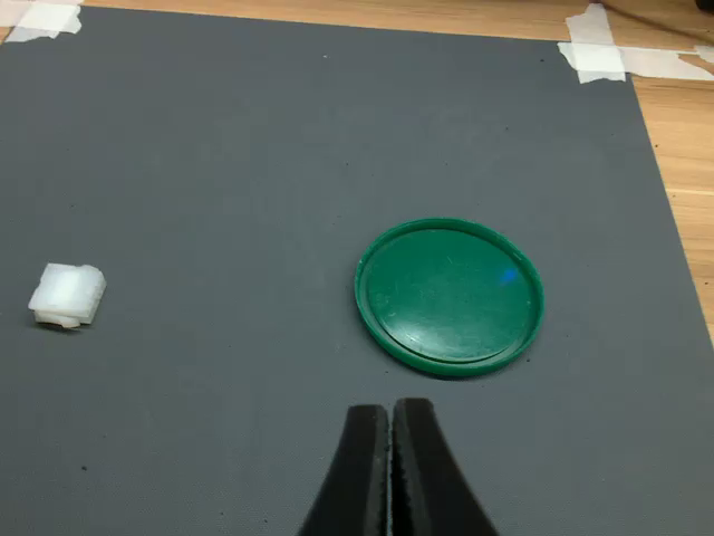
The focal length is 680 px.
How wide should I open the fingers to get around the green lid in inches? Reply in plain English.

Close to 3.5in.

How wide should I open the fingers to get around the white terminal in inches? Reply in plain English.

Close to 1.1in.

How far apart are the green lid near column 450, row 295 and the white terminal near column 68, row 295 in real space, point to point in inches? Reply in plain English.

Close to 6.9in.

